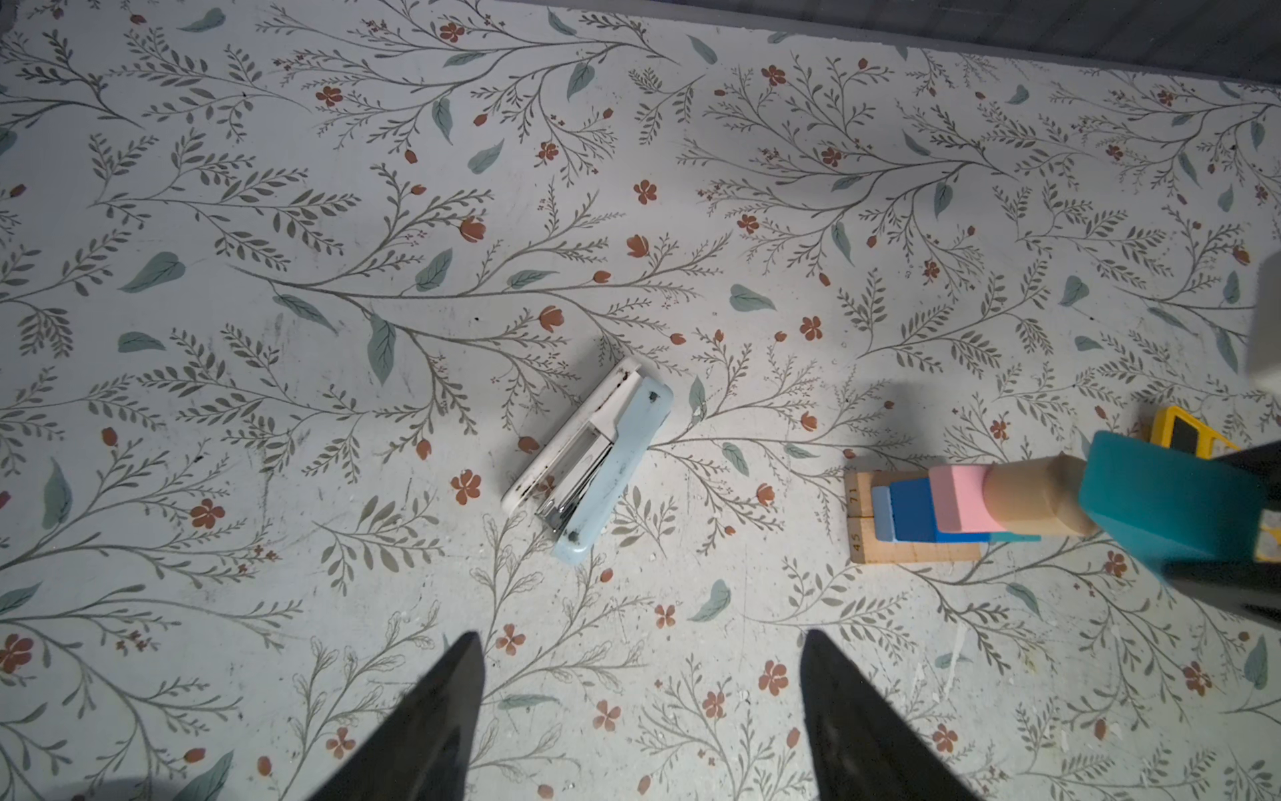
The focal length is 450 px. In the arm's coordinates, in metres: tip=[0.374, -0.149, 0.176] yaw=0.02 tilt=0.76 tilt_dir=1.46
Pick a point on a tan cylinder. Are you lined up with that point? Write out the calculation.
Tan cylinder: pixel (1033, 496)
Going straight down, the gripper lands at: (600, 587)
Gap right in the image ≈ 0.174 m
Gap up in the image ≈ 0.038 m
Image right, in the arm's axes = (cos(yaw), sin(yaw)) = (cos(0.02), sin(0.02)) = (1.000, 0.020)
Image up, in the arm's axes = (-sin(yaw), cos(yaw)) = (-0.020, 1.000)
Move = gap right · image right + gap up · image up = 0.174 · (1.000, 0.020) + 0.038 · (-0.020, 1.000) = (0.173, 0.041) m
Goal = tip + move = (0.374, -0.149) + (0.173, 0.041) = (0.547, -0.108) m
Length of the move = √(0.173² + 0.041²) = 0.178 m
Lined up (within 0.02 m)? 0.178 ≥ 0.02, so no
